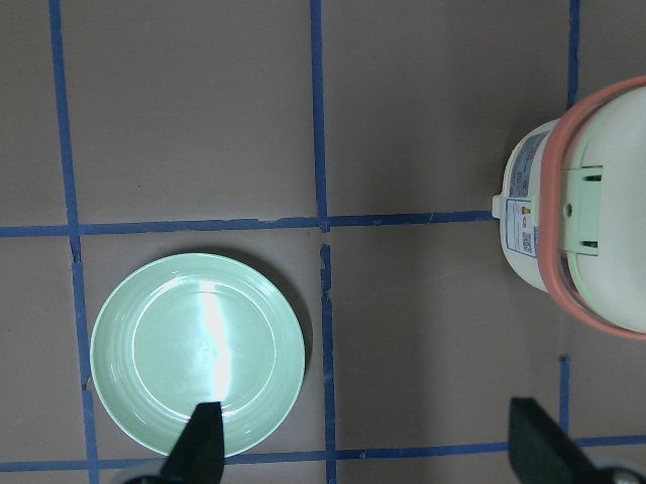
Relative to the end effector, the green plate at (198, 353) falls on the left.
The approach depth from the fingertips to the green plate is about twelve inches.
